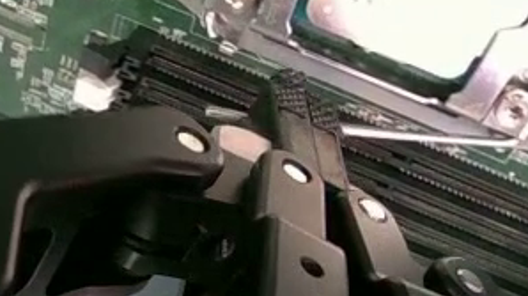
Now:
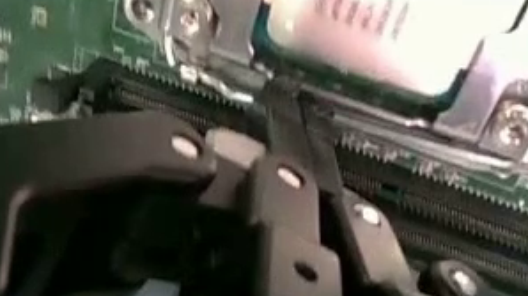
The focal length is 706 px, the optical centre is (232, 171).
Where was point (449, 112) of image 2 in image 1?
[460, 93]
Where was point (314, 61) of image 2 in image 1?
[344, 41]
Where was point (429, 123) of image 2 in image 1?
[441, 102]
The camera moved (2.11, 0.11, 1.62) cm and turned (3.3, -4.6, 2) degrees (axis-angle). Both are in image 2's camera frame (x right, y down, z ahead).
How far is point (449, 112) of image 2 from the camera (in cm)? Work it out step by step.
Match in image 1: (460, 93)
Lens distortion: small
With the camera's turn undone = (460, 93) rotated by (-3.3, 4.6, -2) degrees = (521, 123)
Disparity in x = 521 - 449 = 72 px
Pixels from centre = 521 - 232 = 289 px
Depth = (focal length · move right - pixels from centre · move ahead) / disparity = (706 · 2.11 - 289 · 1.62) / 72 = (1489.66 - 468.18) / 72 = 1021.48 / 72 = 14.2 cm
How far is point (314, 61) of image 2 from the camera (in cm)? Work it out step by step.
Match in image 1: (344, 41)
Lens distortion: small
With the camera's turn undone = (344, 41) rotated by (-3.3, 4.6, -2) degrees = (398, 76)
Disparity in x = 398 - 314 = 84 px
Pixels from centre = 398 - 232 = 166 px
Depth = (focal length · move right - pixels from centre · move ahead) / disparity = (706 · 2.11 - 166 · 1.62) / 84 = (1489.66 - 268.92) / 84 = 1220.74 / 84 = 14.5 cm
